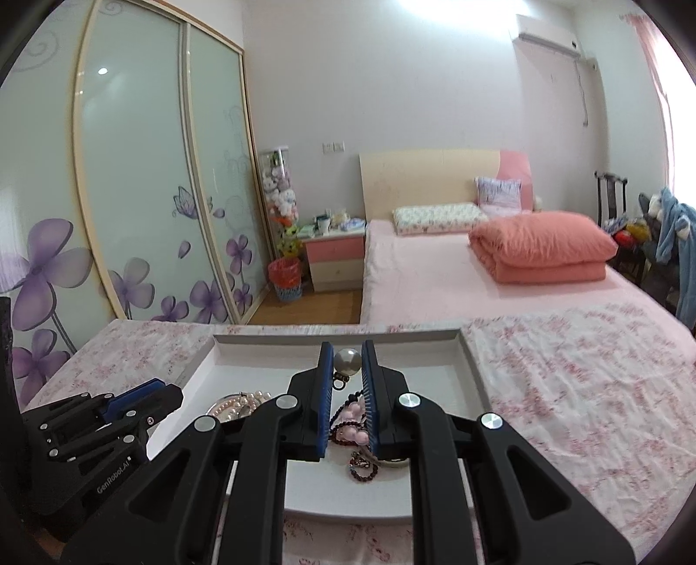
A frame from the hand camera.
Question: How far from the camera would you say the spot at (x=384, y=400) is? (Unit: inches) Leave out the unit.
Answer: 3.1

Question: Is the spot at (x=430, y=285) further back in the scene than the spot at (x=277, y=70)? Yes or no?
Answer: No.

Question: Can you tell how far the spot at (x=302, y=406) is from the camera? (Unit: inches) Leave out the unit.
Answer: 3.0

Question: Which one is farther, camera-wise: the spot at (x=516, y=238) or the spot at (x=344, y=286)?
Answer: spot at (x=344, y=286)

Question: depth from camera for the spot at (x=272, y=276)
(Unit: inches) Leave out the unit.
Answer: 78.9

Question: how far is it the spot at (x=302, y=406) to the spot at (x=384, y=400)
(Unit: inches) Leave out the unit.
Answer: 1.0

